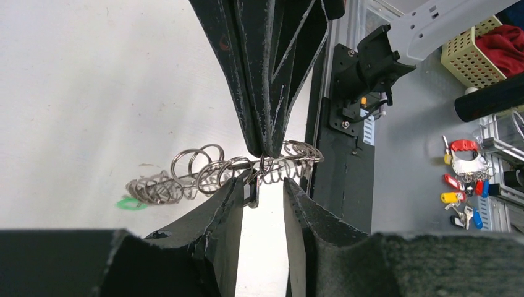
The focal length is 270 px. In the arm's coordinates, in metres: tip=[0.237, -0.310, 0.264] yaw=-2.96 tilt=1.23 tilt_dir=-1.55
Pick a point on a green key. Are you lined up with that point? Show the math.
Green key: at (130, 203)
Where the gripper would land if lowered vertically: (259, 184)
Error right in the picture ≈ -0.075 m
Error up in the picture ≈ 0.012 m (measured in the arm's xy plane; from this camera angle, the point appears below the landing spot)
Picture right, in the arm's axes = (cos(yaw), sin(yaw)) = (cos(-2.96), sin(-2.96)) = (-0.984, -0.181)
Picture up, in the arm's axes = (-sin(yaw), cos(yaw)) = (0.181, -0.984)
Move = error right × picture right + error up × picture up = -0.075 × (-0.984, -0.181) + 0.012 × (0.181, -0.984) = (0.076, 0.002) m
New position = tip + move = (0.237, -0.310) + (0.076, 0.002) = (0.313, -0.308) m
Length of the move = √(0.076² + 0.002²) = 0.076 m
Lined up (within 0.02 m)? 0.076 ≥ 0.02, so no
